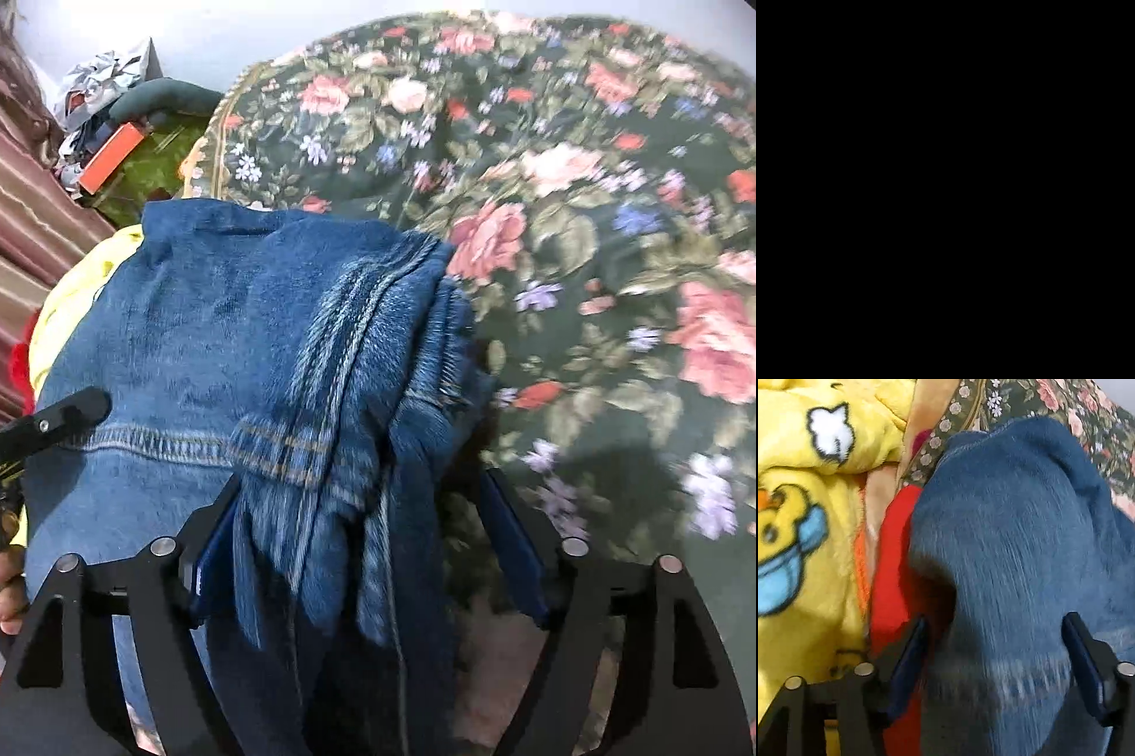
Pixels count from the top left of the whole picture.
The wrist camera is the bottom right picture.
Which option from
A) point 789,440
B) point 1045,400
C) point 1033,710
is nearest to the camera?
point 1033,710

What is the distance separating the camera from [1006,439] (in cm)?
13.5

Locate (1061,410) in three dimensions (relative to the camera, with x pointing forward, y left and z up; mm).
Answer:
(266, -141, 205)

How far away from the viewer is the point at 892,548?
5.55 inches

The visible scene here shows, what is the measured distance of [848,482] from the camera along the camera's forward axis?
0.174 m

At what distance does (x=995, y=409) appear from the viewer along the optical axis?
223mm

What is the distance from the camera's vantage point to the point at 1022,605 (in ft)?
0.294

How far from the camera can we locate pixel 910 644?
94 millimetres

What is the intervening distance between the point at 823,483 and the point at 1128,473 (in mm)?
419

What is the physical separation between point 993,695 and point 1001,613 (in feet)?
0.095

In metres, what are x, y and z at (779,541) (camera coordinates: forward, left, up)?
(0.109, 0.084, 0.011)

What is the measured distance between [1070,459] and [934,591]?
0.354ft

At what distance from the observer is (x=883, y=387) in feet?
0.623

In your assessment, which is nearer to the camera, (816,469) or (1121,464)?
(816,469)

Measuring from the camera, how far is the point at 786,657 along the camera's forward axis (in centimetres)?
10.9

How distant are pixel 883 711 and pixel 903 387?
241 millimetres

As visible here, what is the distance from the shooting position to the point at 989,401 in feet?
0.711

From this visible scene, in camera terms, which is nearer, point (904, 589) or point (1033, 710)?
point (1033, 710)

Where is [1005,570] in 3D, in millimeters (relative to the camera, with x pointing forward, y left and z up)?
(94, -22, -1)

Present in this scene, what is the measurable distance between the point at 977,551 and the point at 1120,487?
1.100 feet

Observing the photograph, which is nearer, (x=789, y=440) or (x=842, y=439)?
(x=789, y=440)

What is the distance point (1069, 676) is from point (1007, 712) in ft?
0.091

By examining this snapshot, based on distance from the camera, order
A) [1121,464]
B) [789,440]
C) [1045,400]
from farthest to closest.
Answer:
[1121,464] > [1045,400] > [789,440]
